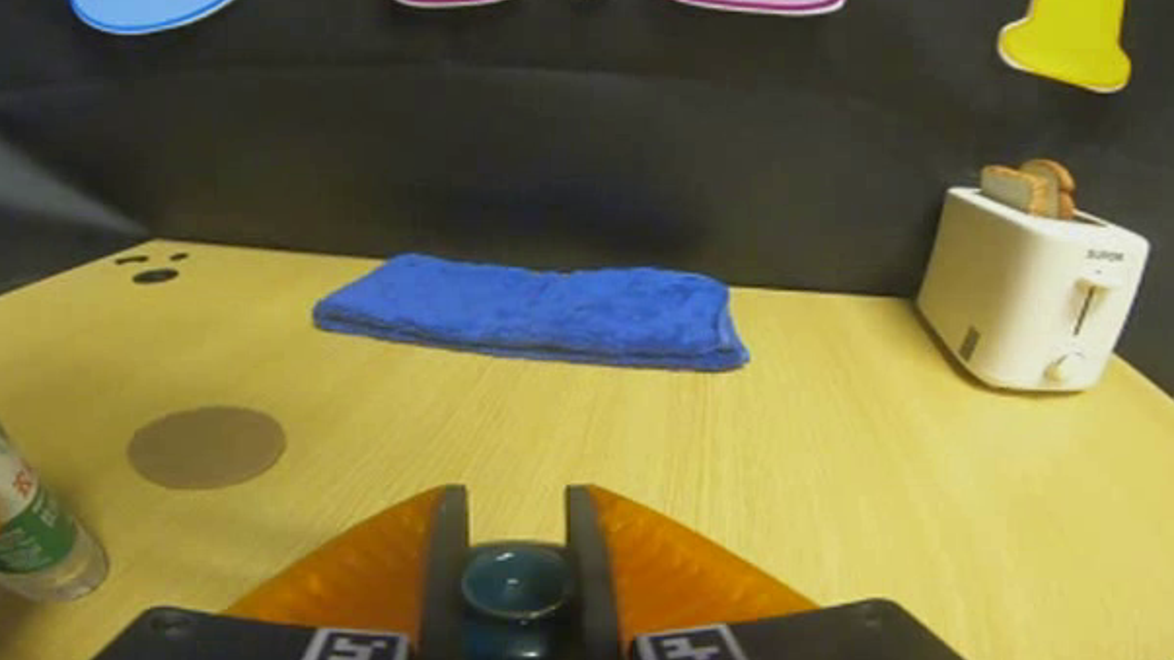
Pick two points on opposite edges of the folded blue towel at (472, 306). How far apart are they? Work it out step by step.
True span ≈ 33.5 cm
Edges: (326, 297), (732, 324)
Span in the image = sqrt((732 - 326)^2 + (324 - 297)^2) = 407 px
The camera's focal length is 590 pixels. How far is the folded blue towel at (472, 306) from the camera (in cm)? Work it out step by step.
Distance from the camera = focal length * true span / span in the image = 590 * 33.5 / 407 = 48.6 cm
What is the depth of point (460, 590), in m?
0.094
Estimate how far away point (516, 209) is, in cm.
55.1
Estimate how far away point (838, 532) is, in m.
0.242
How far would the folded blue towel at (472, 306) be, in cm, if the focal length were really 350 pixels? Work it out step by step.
Distance from the camera = focal length * true span / span in the image = 350 * 33.5 / 407 = 28.8 cm
